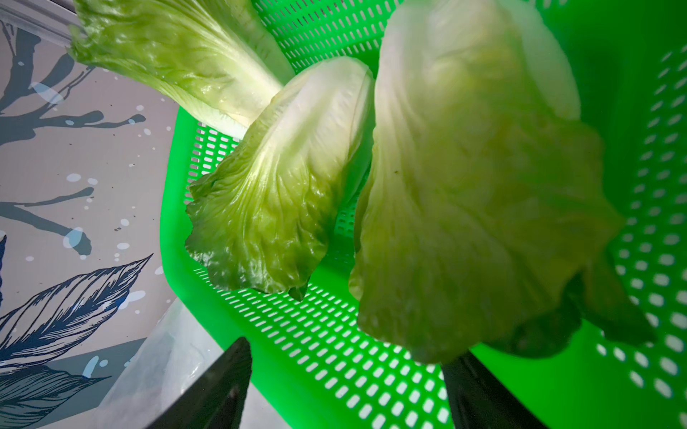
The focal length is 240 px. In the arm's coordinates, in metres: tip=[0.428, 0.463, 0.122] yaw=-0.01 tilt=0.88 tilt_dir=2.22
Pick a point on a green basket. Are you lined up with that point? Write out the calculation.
Green basket: at (335, 379)
Where the gripper would land if it went straight down: (346, 349)
Gap right in the picture ≈ -0.031 m
Gap up in the picture ≈ -0.028 m
Picture right, in the arm's axes = (cos(yaw), sin(yaw)) = (cos(-0.01), sin(-0.01)) = (1.000, -0.010)
Picture up, in the arm's axes = (-sin(yaw), cos(yaw)) = (0.010, 1.000)
Move = gap right × picture right + gap up × picture up = -0.031 × (1.000, -0.010) + (-0.028) × (0.010, 1.000) = (-0.031, -0.028) m
New position = tip + move = (0.428, 0.463) + (-0.031, -0.028) = (0.397, 0.435) m
Distance to move = √((-0.031)² + (-0.028)²) = 0.042 m
Lined up (within 0.02 m)? 0.042 ≥ 0.02, so no
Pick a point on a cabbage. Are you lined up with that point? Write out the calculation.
Cabbage: at (263, 209)
Where the gripper would land if it went straight down: (346, 349)
Gap right in the picture ≈ -0.078 m
Gap up in the picture ≈ 0.063 m
Picture right, in the arm's axes = (cos(yaw), sin(yaw)) = (cos(-0.01), sin(-0.01)) = (1.000, -0.010)
Picture up, in the arm's axes = (-sin(yaw), cos(yaw)) = (0.010, 1.000)
Move = gap right × picture right + gap up × picture up = -0.078 × (1.000, -0.010) + 0.063 × (0.010, 1.000) = (-0.077, 0.064) m
New position = tip + move = (0.428, 0.463) + (-0.077, 0.064) = (0.351, 0.527) m
Distance to move = √((-0.077)² + 0.064²) = 0.100 m
Lined up (within 0.02 m)? 0.100 ≥ 0.02, so no
